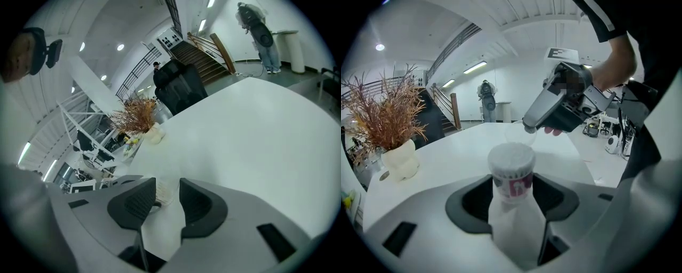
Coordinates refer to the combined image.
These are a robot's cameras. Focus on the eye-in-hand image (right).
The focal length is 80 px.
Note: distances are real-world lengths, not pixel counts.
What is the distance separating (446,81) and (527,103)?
4.69m

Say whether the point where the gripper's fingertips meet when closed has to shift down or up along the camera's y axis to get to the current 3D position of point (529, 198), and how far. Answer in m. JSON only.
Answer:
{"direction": "down", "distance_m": 0.048}

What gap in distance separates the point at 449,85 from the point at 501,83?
3.61 m

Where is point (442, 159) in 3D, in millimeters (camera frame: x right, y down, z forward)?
(-210, 73, 197)

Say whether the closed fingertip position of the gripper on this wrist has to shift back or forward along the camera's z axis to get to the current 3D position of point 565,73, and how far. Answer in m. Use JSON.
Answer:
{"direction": "back", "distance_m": 0.020}

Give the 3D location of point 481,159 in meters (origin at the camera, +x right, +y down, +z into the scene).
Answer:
(-0.083, 0.065, 0.212)

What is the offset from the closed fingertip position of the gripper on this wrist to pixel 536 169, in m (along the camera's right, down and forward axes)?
(0.048, 0.025, 0.063)

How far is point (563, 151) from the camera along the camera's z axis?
232 mm

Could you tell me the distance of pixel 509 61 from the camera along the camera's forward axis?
2.24 m

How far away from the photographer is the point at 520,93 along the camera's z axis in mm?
2570

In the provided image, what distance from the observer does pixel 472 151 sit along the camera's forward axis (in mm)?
248

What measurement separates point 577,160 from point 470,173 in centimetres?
27.8

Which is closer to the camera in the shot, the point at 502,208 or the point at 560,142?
the point at 502,208

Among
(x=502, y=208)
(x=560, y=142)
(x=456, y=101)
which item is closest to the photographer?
(x=502, y=208)

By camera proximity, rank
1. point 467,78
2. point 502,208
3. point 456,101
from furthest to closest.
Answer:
point 467,78, point 456,101, point 502,208

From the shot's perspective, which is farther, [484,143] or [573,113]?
[484,143]

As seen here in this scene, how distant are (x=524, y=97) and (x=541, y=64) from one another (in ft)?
4.06

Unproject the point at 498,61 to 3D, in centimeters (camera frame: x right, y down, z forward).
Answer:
(-52.5, -280.7, 237.0)

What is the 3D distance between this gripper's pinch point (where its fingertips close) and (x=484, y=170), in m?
0.10

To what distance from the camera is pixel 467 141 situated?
1.062ft

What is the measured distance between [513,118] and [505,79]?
4.839 ft

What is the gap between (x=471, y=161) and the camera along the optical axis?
0.20 meters

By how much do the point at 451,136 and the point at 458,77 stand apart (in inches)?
191.23

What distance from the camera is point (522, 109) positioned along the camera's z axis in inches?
108.21

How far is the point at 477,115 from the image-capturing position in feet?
11.80

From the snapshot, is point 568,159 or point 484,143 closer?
point 568,159

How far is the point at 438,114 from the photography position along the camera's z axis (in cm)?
61.7
